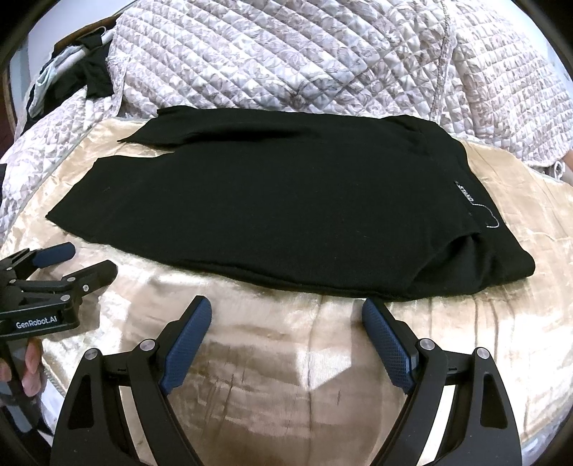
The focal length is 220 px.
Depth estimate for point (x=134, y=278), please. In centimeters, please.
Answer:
13.2 centimeters.
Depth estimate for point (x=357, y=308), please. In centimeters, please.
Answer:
11.5 centimeters.
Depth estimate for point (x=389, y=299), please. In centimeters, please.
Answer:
11.1 centimeters.
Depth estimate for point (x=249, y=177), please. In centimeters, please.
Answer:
19.4 centimeters.
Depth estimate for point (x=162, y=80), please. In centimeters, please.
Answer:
35.1 centimeters.
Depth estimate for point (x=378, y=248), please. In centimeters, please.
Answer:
12.9 centimeters.
